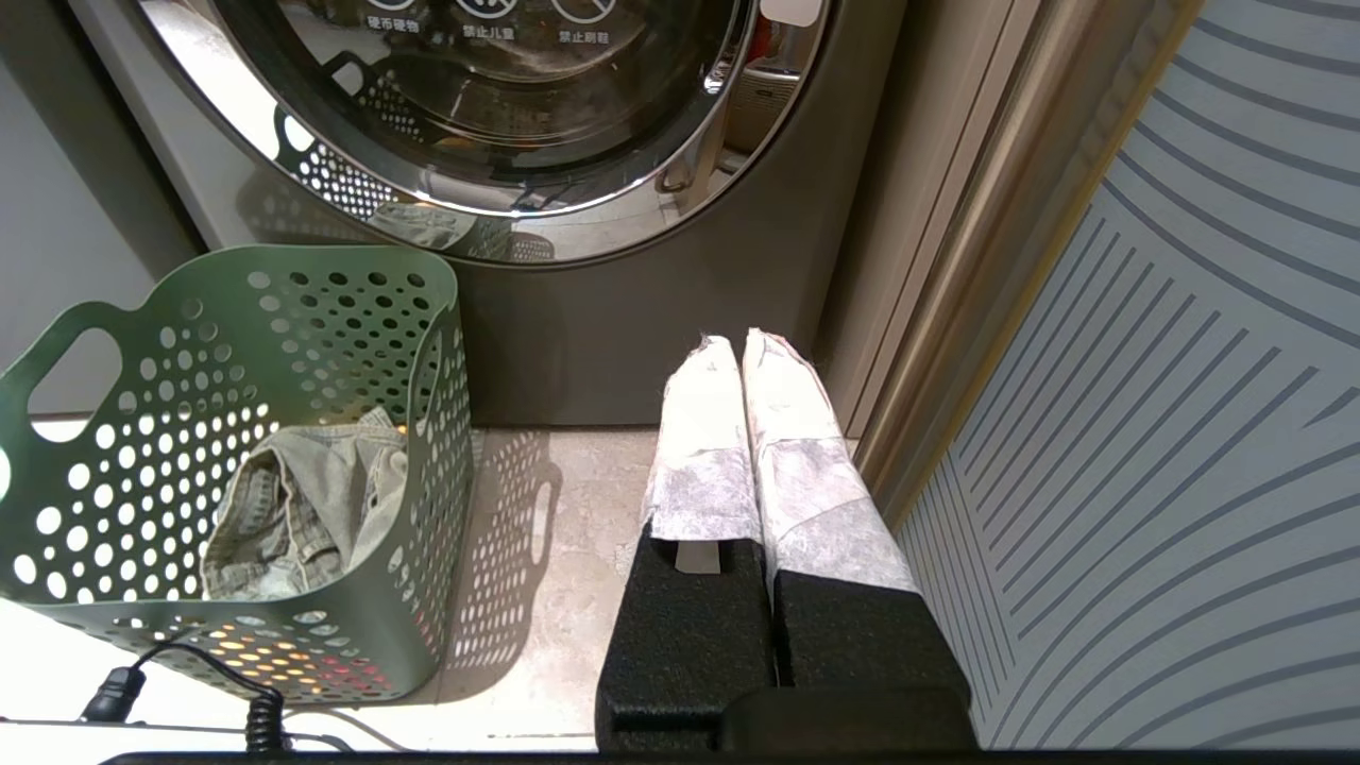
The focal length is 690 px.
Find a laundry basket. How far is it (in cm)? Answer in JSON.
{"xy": [285, 336], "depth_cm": 72.1}
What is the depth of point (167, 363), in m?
0.623
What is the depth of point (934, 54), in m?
0.570
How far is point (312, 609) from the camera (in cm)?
48.6
